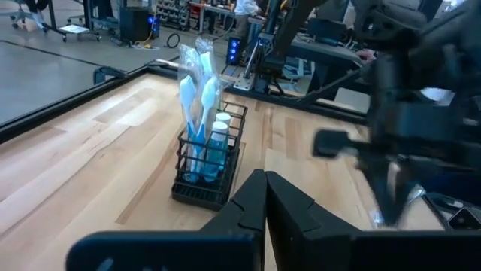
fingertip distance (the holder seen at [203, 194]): 24.4 cm.
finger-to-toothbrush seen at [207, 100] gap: 15.3 cm.
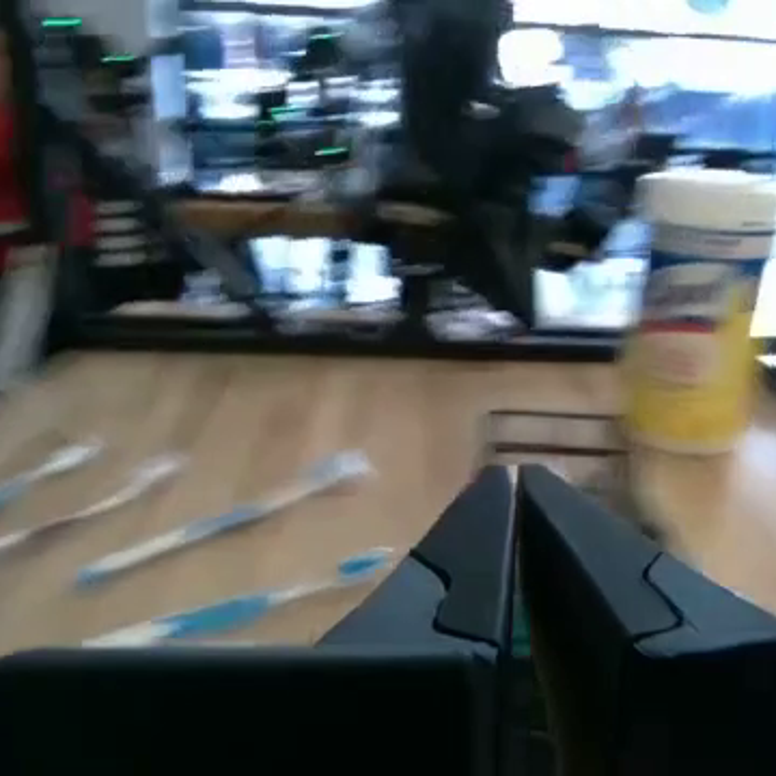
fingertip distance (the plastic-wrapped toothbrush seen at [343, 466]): 40.9 cm.
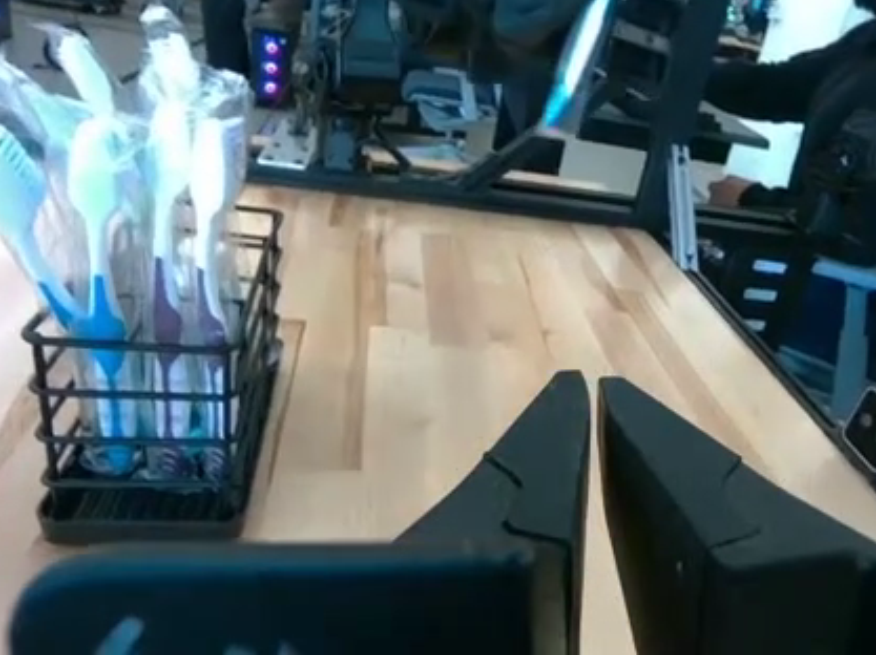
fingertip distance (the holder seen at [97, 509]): 27.2 cm.
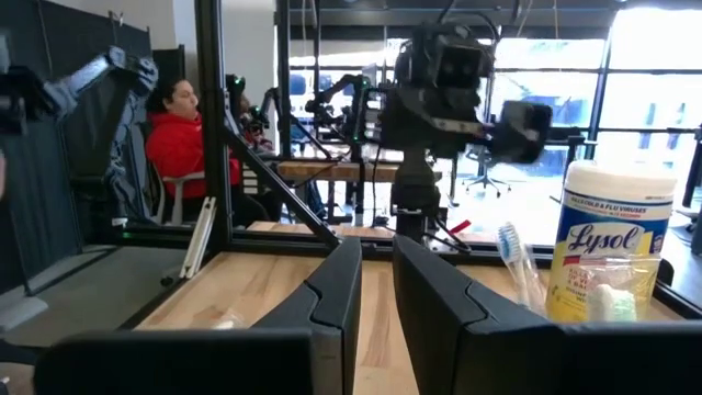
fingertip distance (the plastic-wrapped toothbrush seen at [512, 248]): 19.6 cm.
